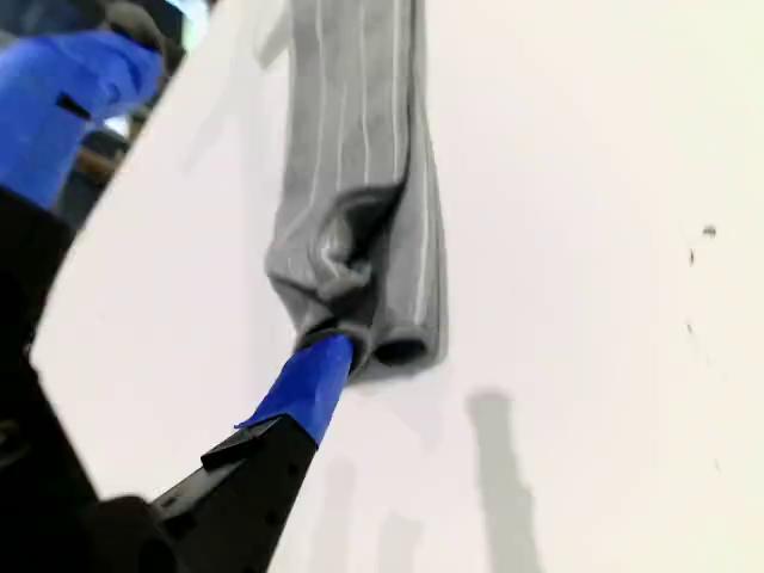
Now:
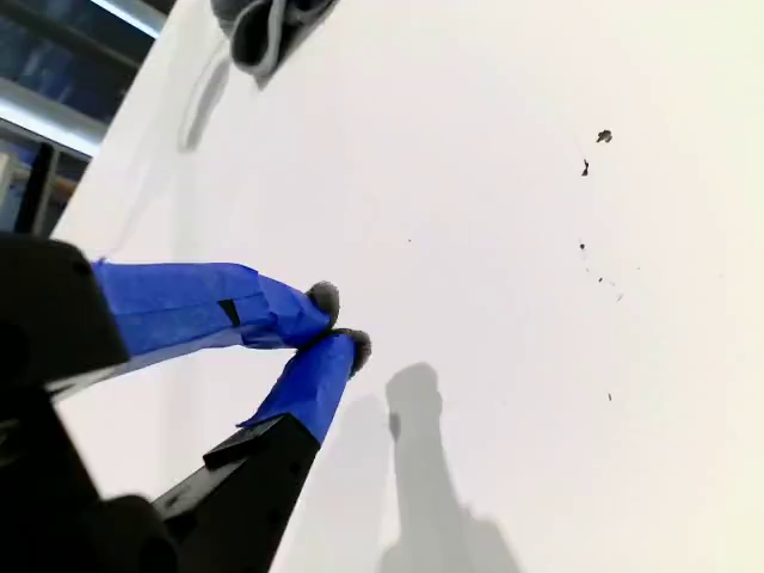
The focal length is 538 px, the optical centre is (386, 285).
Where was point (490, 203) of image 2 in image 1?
[598, 272]
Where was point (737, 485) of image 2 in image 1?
out of view
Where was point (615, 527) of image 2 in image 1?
out of view
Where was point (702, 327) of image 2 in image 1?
out of view
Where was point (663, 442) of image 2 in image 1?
out of view
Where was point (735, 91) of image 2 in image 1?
out of view
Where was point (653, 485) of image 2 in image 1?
out of view
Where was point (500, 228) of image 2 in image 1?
[609, 296]
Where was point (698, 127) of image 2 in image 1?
out of view
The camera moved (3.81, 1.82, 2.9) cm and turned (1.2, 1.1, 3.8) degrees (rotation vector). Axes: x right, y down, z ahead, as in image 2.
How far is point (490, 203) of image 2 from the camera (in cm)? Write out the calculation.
In image 1: (598, 272)
Lens distortion: small
Without the rotation = (598, 272) rotated by (-1.2, -1.1, -3.8) degrees = (585, 270)
Disparity in x = 585 - 490 = 95 px
Pixels from centre = 585 - 386 = 199 px
Depth = (focal length * move right - pixels from centre * move ahead) / disparity = (538 * 3.81 - 199 * 2.9) / 95 = (2049.78 - 577.1) / 95 = 1472.68 / 95 = 15.5 cm
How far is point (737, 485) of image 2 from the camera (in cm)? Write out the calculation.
In image 1: out of view, so can't triangulate
Depth ≈ 9.4 cm
